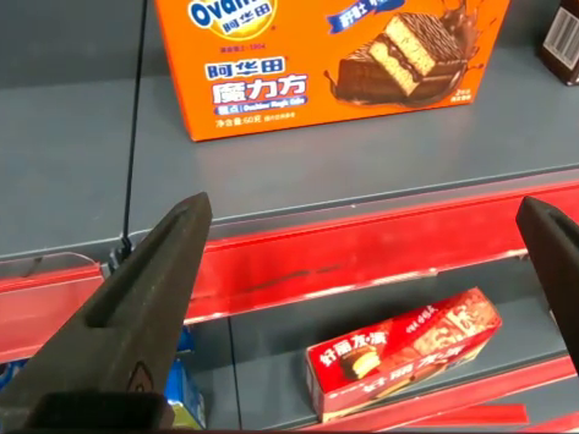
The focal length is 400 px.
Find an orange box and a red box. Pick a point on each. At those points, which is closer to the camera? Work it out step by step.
Orange box: pixel (284, 62), depth ≈ 20.6 cm
Red box: pixel (377, 360), depth ≈ 46.0 cm
Depths: 20.6 < 46.0
Closer: orange box
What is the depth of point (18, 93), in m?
0.24
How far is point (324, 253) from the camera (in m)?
0.20
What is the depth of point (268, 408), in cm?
52.0
